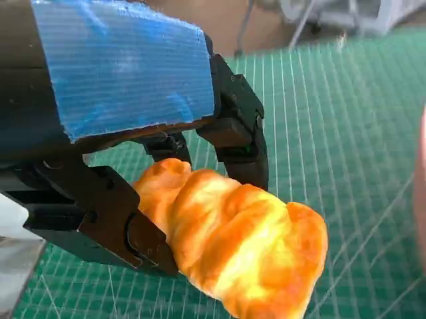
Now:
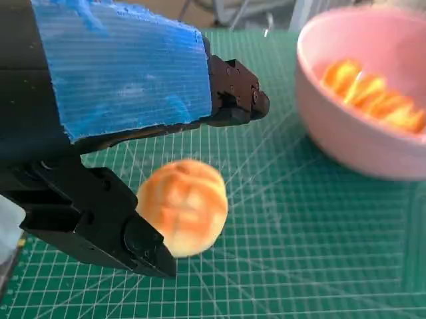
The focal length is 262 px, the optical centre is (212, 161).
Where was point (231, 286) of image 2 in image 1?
out of view
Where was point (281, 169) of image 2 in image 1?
out of view
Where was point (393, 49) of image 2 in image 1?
out of view
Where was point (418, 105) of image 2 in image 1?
out of view
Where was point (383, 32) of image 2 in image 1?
out of view
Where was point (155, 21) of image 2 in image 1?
on the gripper
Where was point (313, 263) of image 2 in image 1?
out of view
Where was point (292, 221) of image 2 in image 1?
out of view
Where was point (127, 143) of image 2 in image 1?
[113, 271]
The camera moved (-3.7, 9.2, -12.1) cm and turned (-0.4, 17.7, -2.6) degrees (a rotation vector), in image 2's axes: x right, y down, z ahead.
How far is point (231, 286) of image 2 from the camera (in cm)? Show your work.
In image 1: out of view, so can't triangulate
Depth by eye ~ 19.4 cm
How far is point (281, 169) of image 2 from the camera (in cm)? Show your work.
In image 1: out of view, so can't triangulate
Depth by eye ~ 26.1 cm
